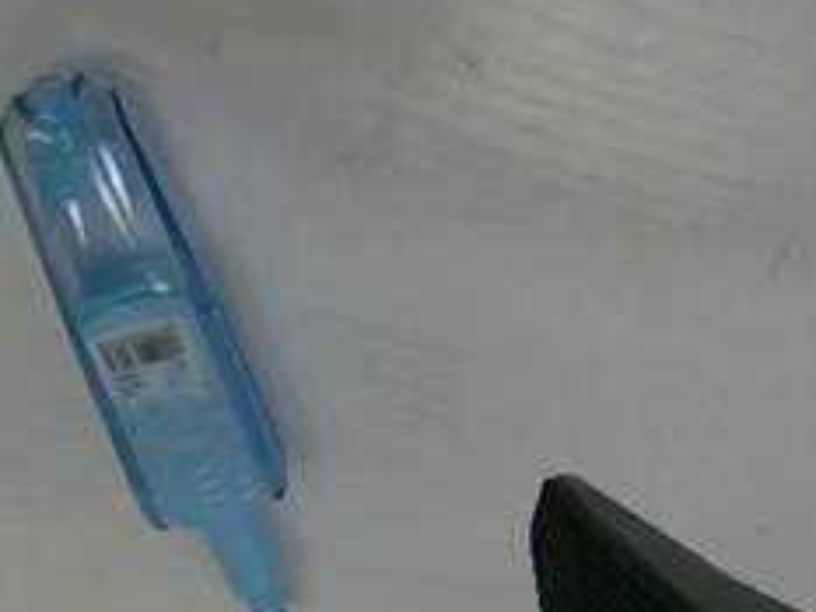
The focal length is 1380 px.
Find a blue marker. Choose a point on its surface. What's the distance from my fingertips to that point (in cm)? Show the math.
Where the fingertips would meet: at (238, 474), depth ~ 14.9 cm
Blue marker: at (159, 347), depth ~ 22.3 cm
Ahead = object depth - fingertip depth = 22.3 - 14.9 = 7.4 cm
Right of the fingertips ~ -1.4 cm
Down from the fingertips ~ -1.1 cm
Distance = sqrt(ahead**2 + right**2 + down**2) = sqrt(7.4**2 + (-1.4)**2 + (-1.1)**2) = 7.6 cm
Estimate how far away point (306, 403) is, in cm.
24.3
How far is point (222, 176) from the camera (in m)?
0.22
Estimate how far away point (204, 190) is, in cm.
22.3
